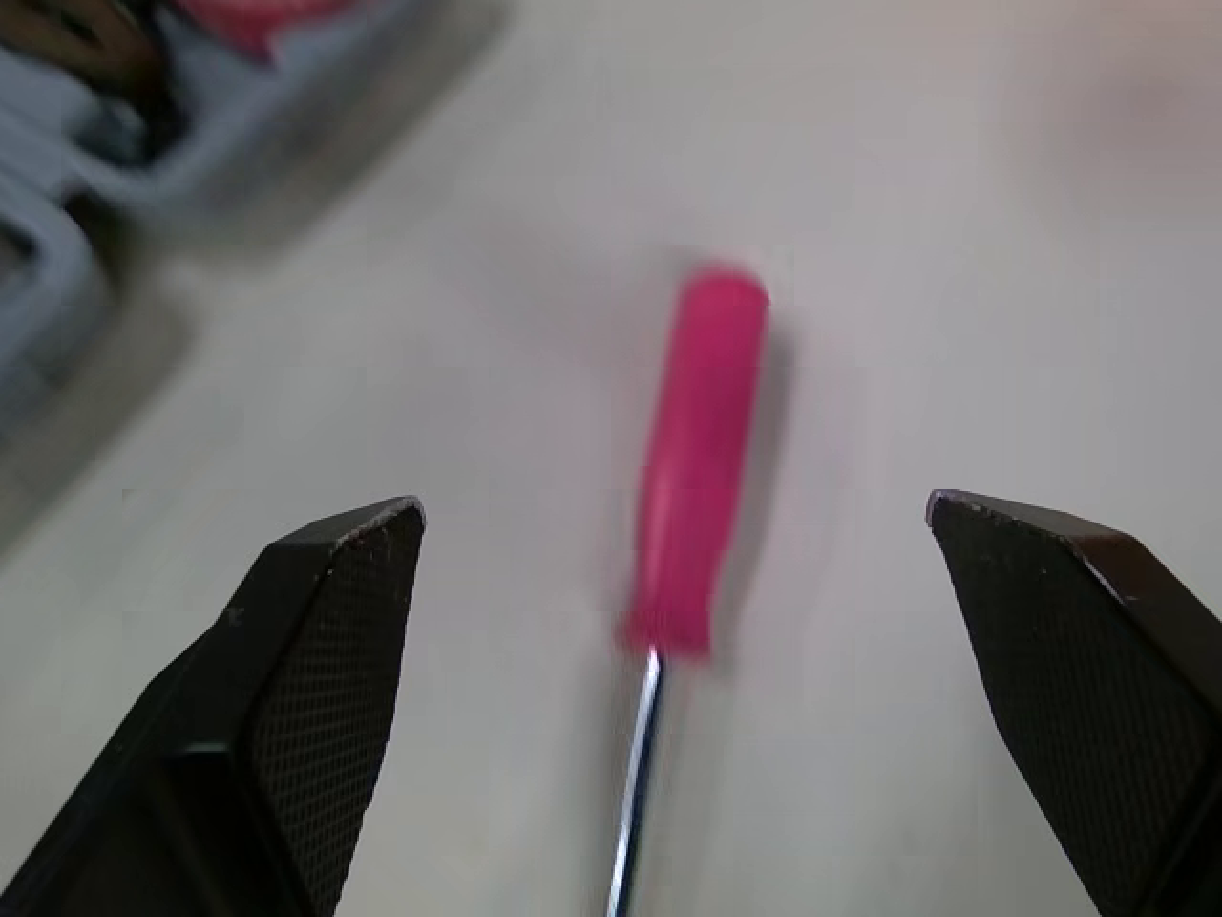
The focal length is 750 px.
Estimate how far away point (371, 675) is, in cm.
8.0
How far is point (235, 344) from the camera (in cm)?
16.1
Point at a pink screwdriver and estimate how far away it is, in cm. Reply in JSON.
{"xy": [701, 428], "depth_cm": 15.5}
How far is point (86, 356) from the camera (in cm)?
14.8
